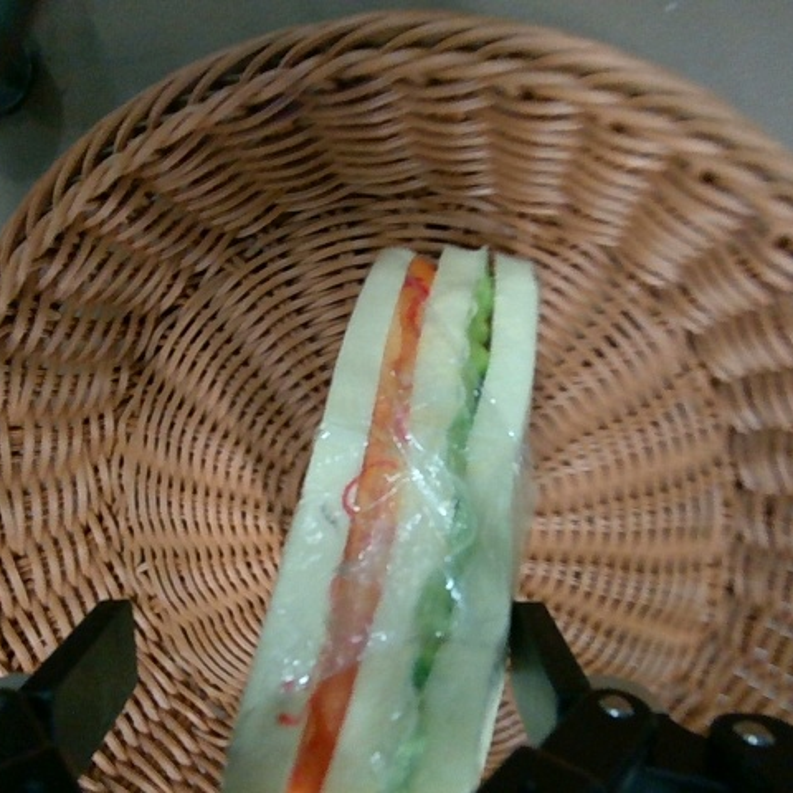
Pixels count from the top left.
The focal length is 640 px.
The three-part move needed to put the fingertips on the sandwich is 1.7 cm right, 2.4 cm up and 1.8 cm back.
